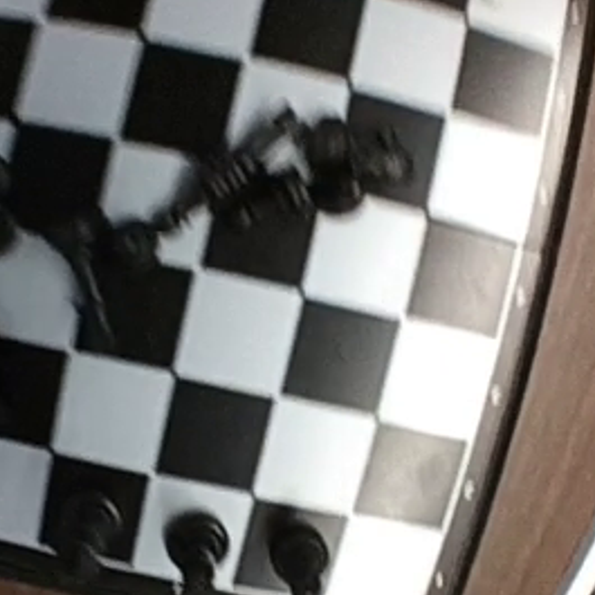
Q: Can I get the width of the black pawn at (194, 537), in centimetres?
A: Somewhere near 1.8 cm.
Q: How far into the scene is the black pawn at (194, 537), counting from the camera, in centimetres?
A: I'd estimate 22.3 cm.
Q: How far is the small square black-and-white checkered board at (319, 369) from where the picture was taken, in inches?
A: Depth: 8.8 in.
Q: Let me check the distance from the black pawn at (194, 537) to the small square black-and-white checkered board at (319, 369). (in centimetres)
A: Close to 6.3 cm.
